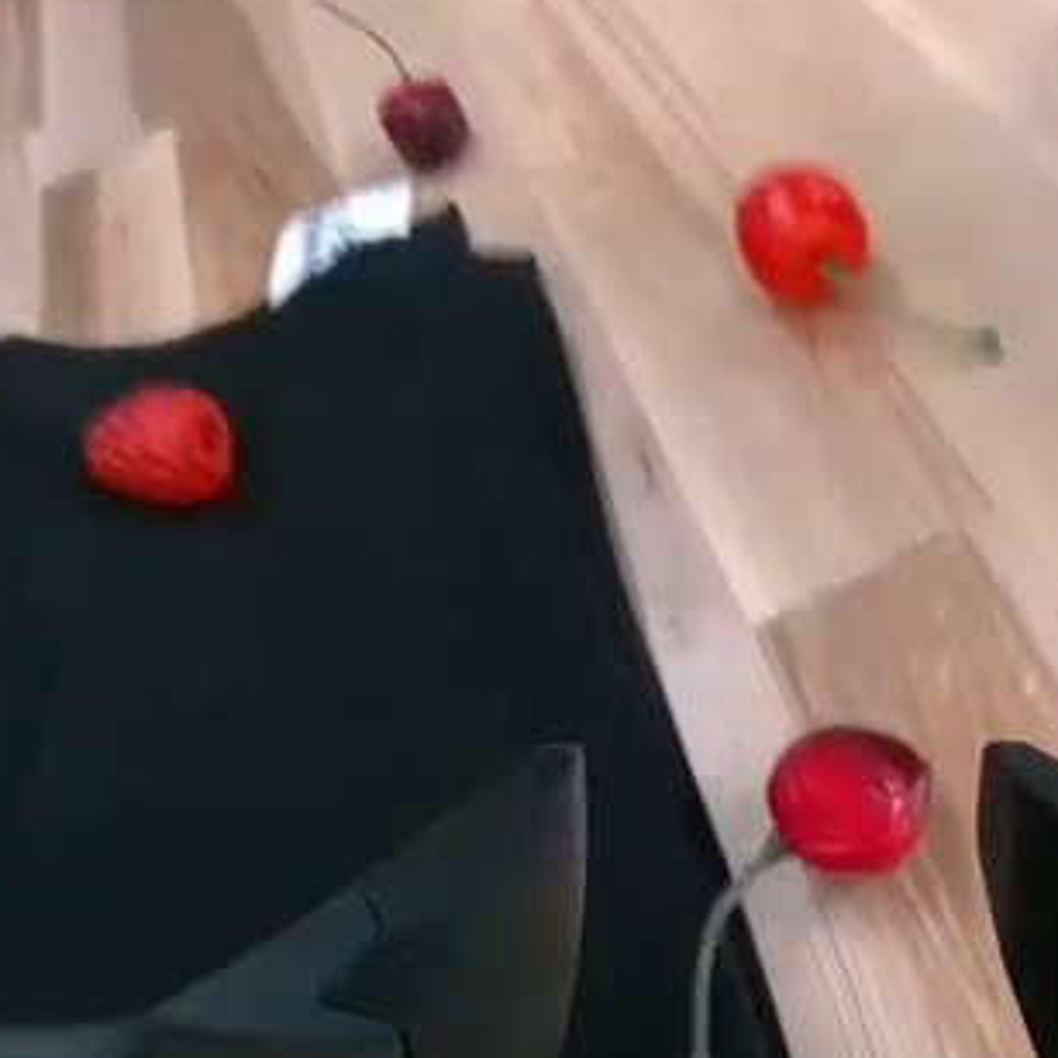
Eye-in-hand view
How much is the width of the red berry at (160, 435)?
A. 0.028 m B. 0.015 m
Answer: A
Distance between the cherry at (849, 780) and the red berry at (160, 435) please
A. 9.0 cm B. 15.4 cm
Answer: B
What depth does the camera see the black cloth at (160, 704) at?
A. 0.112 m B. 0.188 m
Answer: B
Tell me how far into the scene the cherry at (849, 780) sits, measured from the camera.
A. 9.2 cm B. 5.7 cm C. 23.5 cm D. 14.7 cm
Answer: D
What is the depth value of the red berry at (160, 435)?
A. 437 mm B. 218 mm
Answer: B
